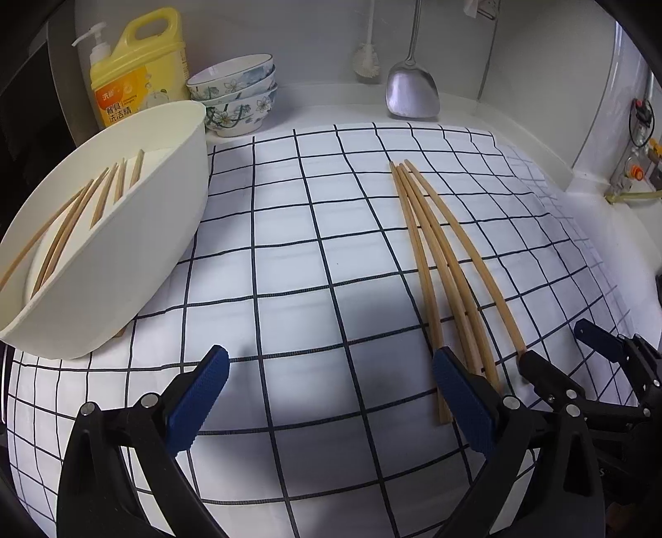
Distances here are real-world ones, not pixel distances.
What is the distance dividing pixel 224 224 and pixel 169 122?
167mm

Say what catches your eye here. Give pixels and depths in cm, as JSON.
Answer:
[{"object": "white bowl", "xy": [136, 248], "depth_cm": 10.6}, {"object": "checked cloth", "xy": [310, 268], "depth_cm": 16.4}]

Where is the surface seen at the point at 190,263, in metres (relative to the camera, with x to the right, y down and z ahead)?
(-0.101, -0.010, 0.162)

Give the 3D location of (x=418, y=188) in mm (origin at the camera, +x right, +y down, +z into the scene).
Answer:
(81, -81, 215)

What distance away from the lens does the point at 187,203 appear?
0.468 ft

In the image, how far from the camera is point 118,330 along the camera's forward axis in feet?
0.393

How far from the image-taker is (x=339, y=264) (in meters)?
0.167

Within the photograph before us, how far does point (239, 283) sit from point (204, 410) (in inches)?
3.53

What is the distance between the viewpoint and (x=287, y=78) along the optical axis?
1.010 feet

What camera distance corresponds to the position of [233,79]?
0.667ft

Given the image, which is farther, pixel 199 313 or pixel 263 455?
pixel 199 313

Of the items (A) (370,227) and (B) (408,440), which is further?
(A) (370,227)

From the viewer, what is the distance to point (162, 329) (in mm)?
133

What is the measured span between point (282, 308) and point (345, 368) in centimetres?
5.0

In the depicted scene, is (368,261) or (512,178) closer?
(368,261)

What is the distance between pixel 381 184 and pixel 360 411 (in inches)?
7.39

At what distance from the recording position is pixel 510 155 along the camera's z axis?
0.276m

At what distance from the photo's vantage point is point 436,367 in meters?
0.104
